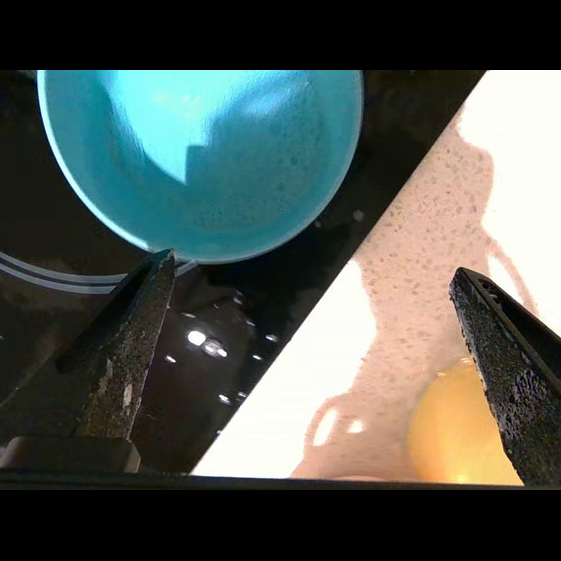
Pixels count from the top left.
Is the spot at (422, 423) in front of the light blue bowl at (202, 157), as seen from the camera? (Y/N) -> N
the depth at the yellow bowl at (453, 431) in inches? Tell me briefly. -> 8.5in or so.
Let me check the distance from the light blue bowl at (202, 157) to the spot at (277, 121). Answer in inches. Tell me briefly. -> About 1.6in apart.
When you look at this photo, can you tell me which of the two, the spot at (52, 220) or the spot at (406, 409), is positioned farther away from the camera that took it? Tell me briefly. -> The spot at (406, 409) is deeper.
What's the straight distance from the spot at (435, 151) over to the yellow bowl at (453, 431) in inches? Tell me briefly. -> About 6.1in.
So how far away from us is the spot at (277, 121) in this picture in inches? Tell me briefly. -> Close to 7.3in.
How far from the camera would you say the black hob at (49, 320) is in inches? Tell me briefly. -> Roughly 7.9in.
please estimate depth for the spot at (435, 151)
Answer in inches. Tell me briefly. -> I'd say 7.8in.
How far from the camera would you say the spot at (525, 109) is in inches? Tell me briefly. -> It's 7.8in away.
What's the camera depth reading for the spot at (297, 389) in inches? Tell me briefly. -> The depth is 8.9in.
